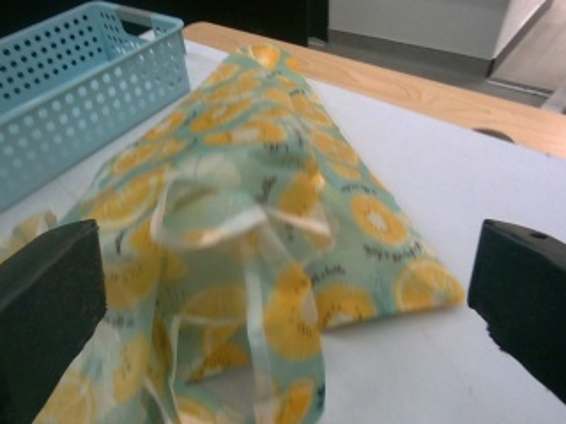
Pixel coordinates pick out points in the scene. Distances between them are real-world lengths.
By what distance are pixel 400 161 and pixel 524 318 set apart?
301 mm

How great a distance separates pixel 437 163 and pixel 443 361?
0.186 meters

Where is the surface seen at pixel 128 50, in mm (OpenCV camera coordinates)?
(-221, -232, 530)

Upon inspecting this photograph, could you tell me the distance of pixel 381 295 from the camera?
251 mm

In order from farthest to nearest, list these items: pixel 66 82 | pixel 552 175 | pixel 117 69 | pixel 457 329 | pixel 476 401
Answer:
pixel 66 82
pixel 117 69
pixel 552 175
pixel 457 329
pixel 476 401

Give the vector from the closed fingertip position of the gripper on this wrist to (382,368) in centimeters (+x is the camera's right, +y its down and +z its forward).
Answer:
(6.1, 8.9, 12.6)

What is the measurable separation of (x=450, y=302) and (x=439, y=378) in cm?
4.8

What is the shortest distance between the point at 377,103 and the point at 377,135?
0.186 ft

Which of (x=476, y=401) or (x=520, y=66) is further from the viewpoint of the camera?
(x=520, y=66)

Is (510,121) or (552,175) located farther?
(510,121)

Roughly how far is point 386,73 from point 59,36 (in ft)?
1.465

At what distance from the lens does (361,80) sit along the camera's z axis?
19.85 inches

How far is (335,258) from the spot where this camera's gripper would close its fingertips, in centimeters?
14.8

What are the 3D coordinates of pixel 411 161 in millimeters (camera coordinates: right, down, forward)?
(118, -47, 367)

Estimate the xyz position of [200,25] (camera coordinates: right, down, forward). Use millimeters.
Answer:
(-150, -339, 685)

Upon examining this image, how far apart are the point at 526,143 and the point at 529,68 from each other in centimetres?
150.7

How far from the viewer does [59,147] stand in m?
0.376

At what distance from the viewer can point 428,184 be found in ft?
1.130

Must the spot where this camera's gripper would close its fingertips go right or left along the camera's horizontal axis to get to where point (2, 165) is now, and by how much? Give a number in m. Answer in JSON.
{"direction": "left", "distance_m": 0.262}

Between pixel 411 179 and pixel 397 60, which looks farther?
pixel 397 60

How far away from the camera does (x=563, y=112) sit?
4.521 ft

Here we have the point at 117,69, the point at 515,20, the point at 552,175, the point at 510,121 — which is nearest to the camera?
the point at 552,175

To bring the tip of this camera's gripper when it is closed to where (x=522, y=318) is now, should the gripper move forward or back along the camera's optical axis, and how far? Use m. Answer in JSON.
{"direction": "back", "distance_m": 0.031}

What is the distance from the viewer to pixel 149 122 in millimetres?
444

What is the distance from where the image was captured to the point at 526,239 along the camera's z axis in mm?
82

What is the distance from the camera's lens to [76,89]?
0.362 m

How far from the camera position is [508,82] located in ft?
5.086
